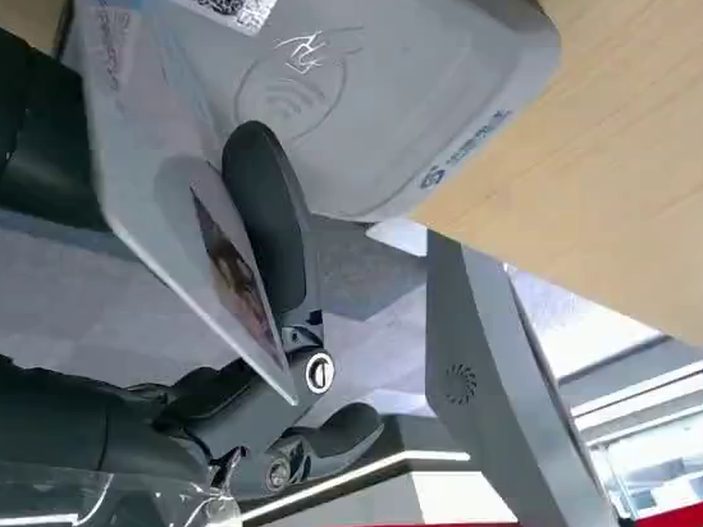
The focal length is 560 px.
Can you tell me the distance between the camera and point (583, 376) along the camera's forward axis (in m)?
3.238

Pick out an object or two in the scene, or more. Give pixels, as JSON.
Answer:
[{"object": "white card", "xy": [176, 228]}]

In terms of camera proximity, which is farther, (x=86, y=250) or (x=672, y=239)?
(x=86, y=250)

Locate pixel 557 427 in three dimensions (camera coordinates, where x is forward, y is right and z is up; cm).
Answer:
(126.1, 44.5, -36.1)

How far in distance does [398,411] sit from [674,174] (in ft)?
9.571

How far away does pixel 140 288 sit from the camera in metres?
1.558

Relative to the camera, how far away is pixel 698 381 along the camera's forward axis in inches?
127.95

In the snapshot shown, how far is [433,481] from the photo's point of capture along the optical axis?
3039 mm

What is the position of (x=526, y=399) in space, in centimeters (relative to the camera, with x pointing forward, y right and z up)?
(122.8, 37.0, -29.2)

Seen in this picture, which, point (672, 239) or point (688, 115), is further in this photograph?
point (672, 239)

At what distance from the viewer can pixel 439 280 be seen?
136.6cm

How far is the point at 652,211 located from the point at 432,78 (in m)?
0.193

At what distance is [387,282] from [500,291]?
48.7cm

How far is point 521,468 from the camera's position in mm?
1119

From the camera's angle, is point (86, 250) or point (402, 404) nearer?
point (86, 250)

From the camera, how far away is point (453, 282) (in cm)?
134.0

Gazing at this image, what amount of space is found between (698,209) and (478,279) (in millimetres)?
1050

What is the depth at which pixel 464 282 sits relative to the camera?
1322mm
